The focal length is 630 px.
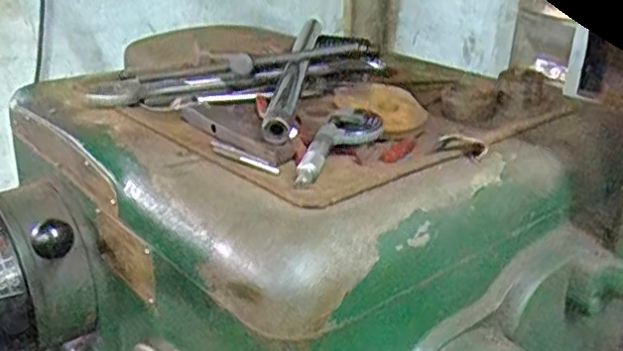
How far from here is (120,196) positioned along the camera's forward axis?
51.3cm

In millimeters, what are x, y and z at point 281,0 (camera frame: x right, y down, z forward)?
(-102, -592, 2114)

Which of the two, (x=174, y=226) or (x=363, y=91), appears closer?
(x=174, y=226)

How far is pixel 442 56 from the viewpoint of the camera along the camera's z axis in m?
2.054

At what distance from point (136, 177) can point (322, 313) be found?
209 mm

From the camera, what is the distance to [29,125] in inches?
26.31

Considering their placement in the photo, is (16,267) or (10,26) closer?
(16,267)

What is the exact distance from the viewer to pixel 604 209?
0.596 meters

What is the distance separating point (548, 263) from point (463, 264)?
0.342ft

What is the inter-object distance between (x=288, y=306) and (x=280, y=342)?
0.088 feet

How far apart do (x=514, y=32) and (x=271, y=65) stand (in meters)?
1.247

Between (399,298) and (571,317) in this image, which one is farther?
(571,317)

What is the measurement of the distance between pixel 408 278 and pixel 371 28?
1.877m

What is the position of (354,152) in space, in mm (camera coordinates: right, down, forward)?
(37, -20, 535)

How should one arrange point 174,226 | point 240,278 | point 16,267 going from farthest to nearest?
point 16,267 → point 174,226 → point 240,278

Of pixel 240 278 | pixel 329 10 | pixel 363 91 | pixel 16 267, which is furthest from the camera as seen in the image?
pixel 329 10

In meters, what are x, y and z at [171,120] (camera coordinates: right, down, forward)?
(-0.138, -0.054, 0.615)

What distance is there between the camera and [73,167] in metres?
0.582

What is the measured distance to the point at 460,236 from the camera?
47.1 centimetres

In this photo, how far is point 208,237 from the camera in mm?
430

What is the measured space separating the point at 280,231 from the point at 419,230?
10.2 cm

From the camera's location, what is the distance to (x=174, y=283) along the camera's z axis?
1.580ft

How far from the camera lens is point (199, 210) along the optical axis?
44.3cm
